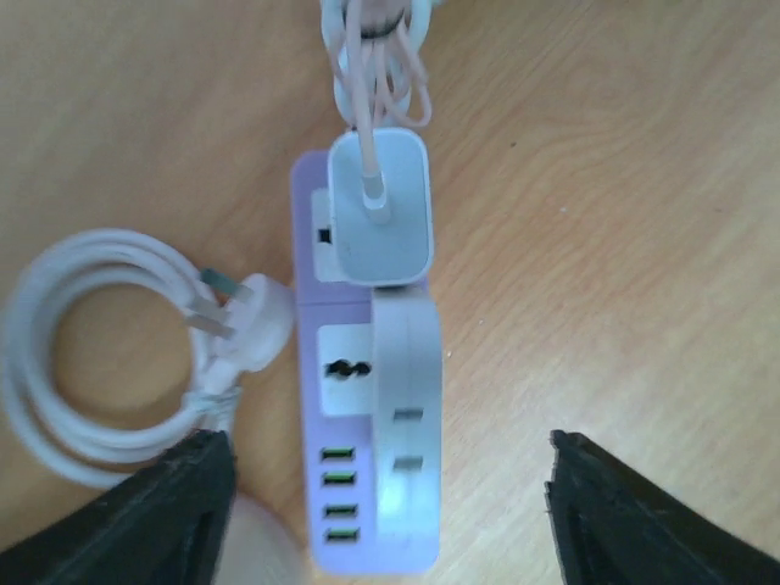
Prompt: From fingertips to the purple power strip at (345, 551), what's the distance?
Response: 10.5 centimeters

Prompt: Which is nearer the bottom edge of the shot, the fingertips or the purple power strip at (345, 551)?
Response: the purple power strip at (345, 551)

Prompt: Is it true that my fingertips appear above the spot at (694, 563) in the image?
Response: yes

